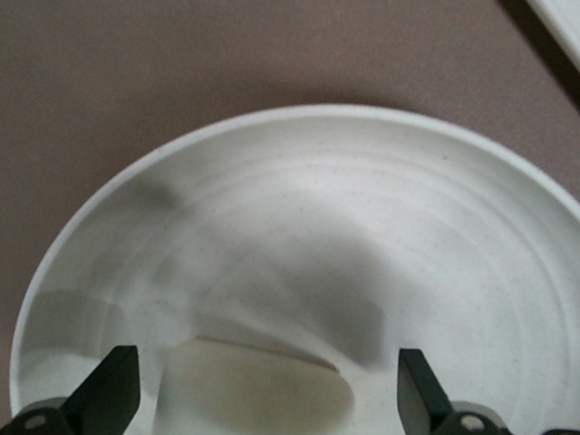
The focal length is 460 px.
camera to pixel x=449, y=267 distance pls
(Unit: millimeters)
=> Roughly 149 mm.
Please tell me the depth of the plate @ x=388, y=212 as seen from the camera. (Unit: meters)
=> It's about 0.144 m away.
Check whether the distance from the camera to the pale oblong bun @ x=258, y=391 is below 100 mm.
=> nope
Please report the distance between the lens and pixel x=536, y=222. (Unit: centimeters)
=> I'd say 13.3 cm.
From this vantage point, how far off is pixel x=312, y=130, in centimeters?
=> Estimated at 13.1 cm.
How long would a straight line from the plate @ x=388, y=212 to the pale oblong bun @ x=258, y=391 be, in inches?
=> I'd say 3.1 in.
